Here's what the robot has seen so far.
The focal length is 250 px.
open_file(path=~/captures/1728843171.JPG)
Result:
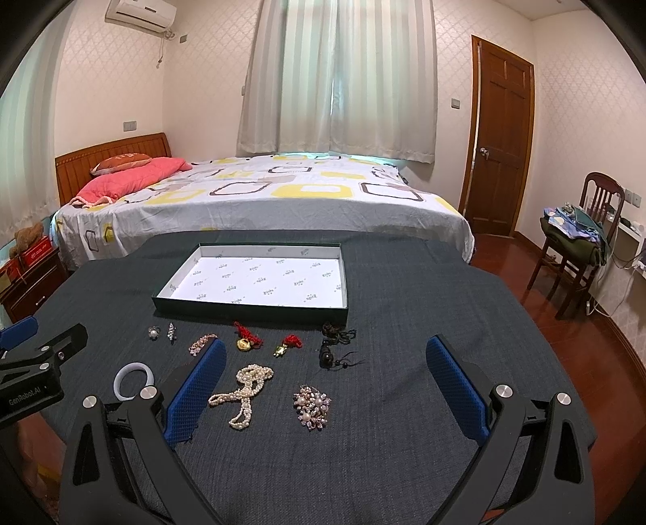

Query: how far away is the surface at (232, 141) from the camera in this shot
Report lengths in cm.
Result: It's 188.3 cm away.
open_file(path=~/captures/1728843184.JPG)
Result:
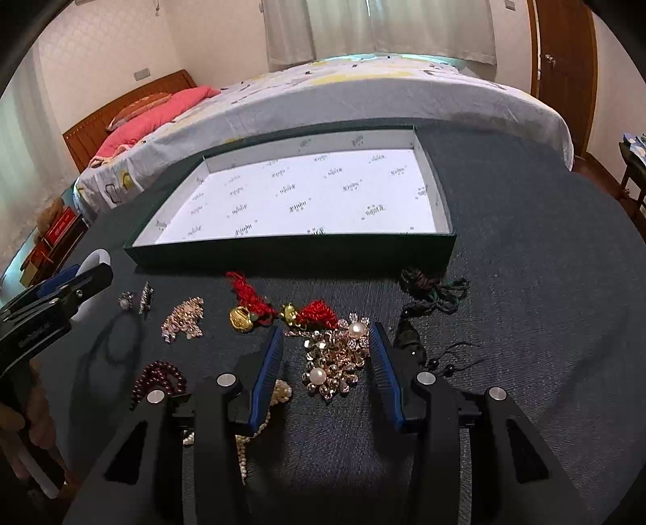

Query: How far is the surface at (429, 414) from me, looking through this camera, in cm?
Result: It's about 6.0 cm away.
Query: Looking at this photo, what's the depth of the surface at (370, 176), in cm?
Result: About 25.4 cm from the camera.
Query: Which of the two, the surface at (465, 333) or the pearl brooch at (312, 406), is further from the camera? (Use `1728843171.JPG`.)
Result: The more distant is the surface at (465, 333).
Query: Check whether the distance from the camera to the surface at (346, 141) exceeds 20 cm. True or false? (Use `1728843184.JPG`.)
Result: true
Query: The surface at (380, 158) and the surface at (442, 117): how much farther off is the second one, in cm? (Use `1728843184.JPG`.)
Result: Estimated 11.0 cm.
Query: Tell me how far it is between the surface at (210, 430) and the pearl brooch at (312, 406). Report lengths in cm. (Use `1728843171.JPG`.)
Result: Just about 11.9 cm.
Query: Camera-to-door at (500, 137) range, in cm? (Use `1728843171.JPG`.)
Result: Roughly 164.4 cm from the viewpoint.
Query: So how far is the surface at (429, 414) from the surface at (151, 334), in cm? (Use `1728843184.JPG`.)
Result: About 22.1 cm.
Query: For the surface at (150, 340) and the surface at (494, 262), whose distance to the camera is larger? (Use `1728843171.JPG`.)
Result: Farther: the surface at (494, 262)
